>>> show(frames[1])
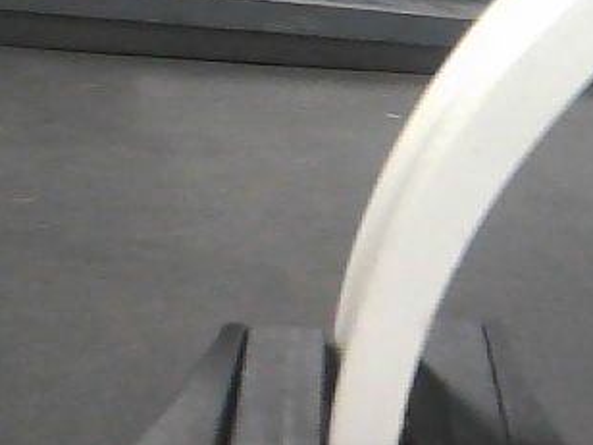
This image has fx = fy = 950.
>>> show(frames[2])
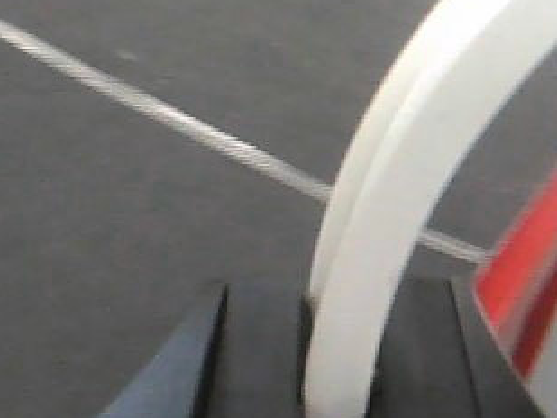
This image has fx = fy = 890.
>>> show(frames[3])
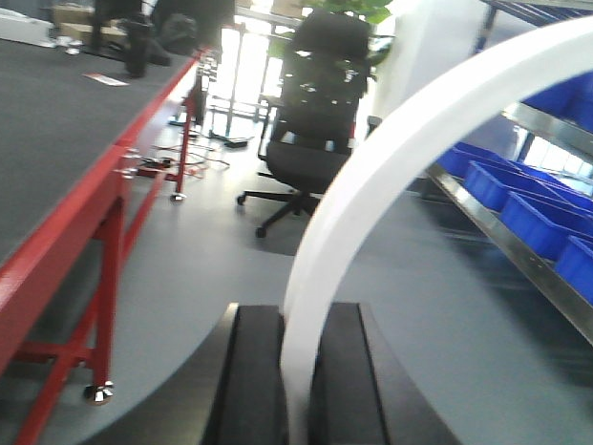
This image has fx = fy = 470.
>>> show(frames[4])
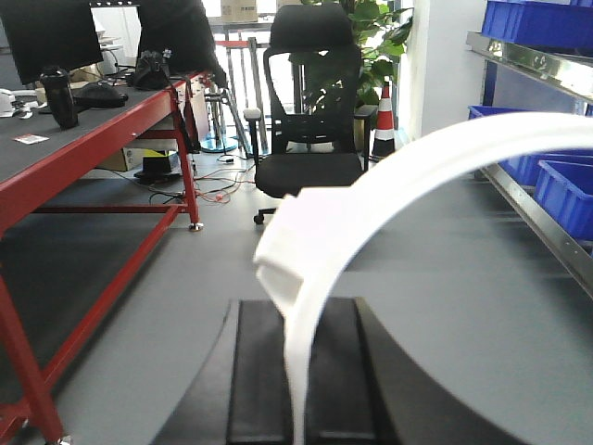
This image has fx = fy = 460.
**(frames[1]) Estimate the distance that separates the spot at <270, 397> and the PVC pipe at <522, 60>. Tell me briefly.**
Just about 0.044 m.

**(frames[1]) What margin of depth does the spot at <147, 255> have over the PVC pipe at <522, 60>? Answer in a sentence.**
The spot at <147, 255> sits 0.616 m further back.

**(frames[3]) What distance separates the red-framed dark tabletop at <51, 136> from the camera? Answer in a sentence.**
It's about 1.014 m away.

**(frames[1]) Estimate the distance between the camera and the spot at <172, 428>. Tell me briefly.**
Estimated at 0.096 m.

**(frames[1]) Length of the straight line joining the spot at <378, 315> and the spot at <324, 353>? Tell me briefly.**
0.011 m

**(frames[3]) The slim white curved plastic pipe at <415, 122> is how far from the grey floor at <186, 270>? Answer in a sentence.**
It comes to 1.983 m.

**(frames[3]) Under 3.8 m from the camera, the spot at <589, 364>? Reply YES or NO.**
YES.

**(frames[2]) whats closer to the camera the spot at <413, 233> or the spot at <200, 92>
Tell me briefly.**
Should be the spot at <413, 233>.

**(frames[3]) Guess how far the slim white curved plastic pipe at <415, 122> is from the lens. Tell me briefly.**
Approximately 0.084 m.

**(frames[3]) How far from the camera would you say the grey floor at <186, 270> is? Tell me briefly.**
Somewhere near 1.993 m.

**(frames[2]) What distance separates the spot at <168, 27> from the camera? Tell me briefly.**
1.038 m or so.

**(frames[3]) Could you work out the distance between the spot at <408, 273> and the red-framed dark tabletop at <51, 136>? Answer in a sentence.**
My estimate is 1.773 m.

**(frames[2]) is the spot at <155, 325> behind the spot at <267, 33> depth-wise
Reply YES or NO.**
NO.

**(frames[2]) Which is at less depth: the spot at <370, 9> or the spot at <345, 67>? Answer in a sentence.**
The spot at <345, 67> is nearer.

